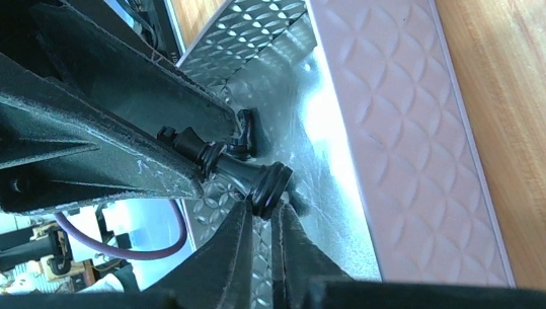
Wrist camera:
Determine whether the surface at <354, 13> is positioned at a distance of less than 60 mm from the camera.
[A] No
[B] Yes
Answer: [A]
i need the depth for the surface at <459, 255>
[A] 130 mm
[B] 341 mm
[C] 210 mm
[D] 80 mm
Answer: [A]
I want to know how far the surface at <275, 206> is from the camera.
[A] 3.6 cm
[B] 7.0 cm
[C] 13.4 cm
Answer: [C]
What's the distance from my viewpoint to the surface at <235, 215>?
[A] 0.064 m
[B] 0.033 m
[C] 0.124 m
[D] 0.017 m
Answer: [C]
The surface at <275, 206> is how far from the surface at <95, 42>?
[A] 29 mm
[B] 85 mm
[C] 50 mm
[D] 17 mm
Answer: [B]
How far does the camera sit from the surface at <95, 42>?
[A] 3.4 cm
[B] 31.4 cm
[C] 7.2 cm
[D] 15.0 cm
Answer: [D]
